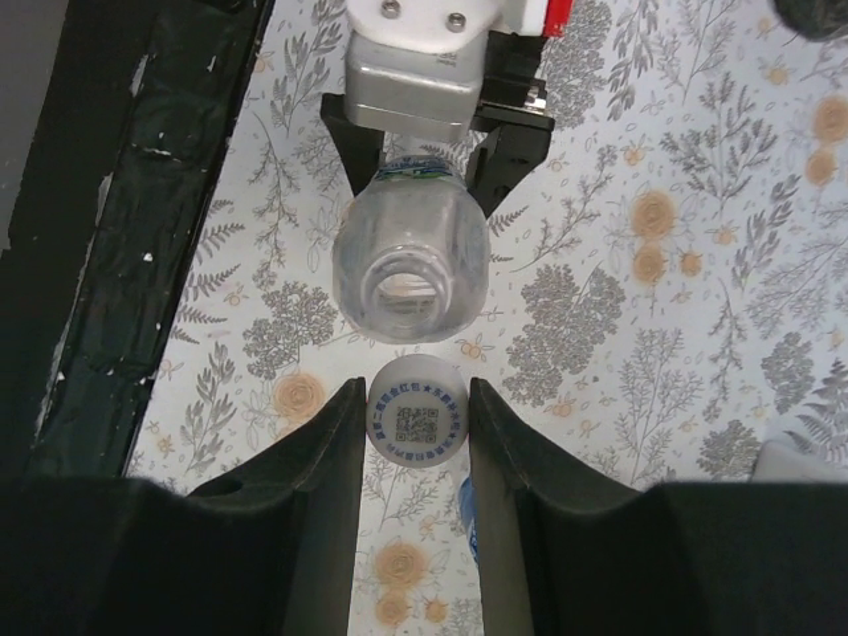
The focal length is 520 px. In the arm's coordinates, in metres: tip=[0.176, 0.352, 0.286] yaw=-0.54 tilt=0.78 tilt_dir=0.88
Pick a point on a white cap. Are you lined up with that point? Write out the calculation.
White cap: pixel (416, 423)
Spot straight below the gripper: (419, 390)
Offset right in the picture ≈ -0.003 m
Offset up in the picture ≈ -0.005 m
Picture right, in the arm's axes = (cos(yaw), sin(yaw)) = (cos(-0.54), sin(-0.54)) = (0.858, -0.514)
Picture up, in the arm's axes = (-sin(yaw), cos(yaw)) = (0.514, 0.858)
Move = offset right × picture right + offset up × picture up = -0.003 × (0.858, -0.514) + (-0.005) × (0.514, 0.858) = (-0.005, -0.003) m
Target = tip + move = (0.176, 0.352) + (-0.005, -0.003) = (0.171, 0.349) m
Distance to move = √((-0.005)² + (-0.003)²) = 0.006 m
Lined up (within 0.02 m)? 0.006 < 0.02, so yes
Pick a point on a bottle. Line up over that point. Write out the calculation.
Bottle: pixel (411, 248)
Spot straight below the gripper: (419, 390)
Offset right in the picture ≈ 0.002 m
Offset up in the picture ≈ 0.041 m
Picture right, in the arm's axes = (cos(yaw), sin(yaw)) = (cos(-0.54), sin(-0.54)) = (0.858, -0.514)
Picture up, in the arm's axes = (-sin(yaw), cos(yaw)) = (0.514, 0.858)
Move = offset right × picture right + offset up × picture up = 0.002 × (0.858, -0.514) + 0.041 × (0.514, 0.858) = (0.023, 0.034) m
Target = tip + move = (0.176, 0.352) + (0.023, 0.034) = (0.199, 0.386) m
Distance to move = √(0.023² + 0.034²) = 0.041 m
Already lined up (within 0.02 m)? 0.041 ≥ 0.02, so no
